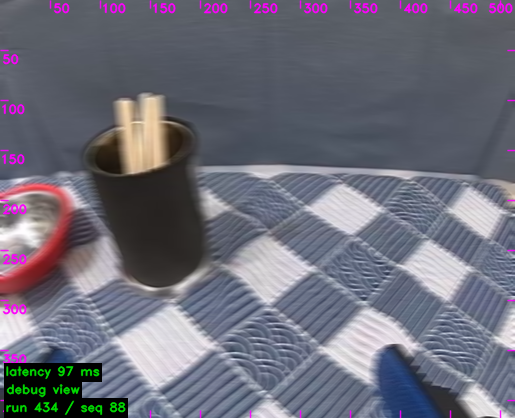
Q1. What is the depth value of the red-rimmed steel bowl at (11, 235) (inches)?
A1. 17.1 inches

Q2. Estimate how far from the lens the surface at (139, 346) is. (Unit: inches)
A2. 13.6 inches

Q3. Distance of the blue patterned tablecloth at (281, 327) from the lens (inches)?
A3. 14.5 inches

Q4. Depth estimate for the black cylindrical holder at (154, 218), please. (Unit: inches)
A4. 13.1 inches

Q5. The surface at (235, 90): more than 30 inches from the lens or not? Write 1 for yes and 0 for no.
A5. 0

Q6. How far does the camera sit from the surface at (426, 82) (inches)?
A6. 17.8 inches

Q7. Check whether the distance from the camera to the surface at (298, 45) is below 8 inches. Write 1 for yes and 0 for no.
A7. 0

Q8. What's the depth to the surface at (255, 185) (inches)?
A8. 21.1 inches

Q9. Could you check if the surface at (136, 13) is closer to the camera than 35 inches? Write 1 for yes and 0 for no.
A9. 1

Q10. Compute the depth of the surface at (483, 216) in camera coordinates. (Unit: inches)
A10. 19.3 inches

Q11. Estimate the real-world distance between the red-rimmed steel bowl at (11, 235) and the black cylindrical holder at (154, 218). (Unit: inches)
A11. 10.4 inches

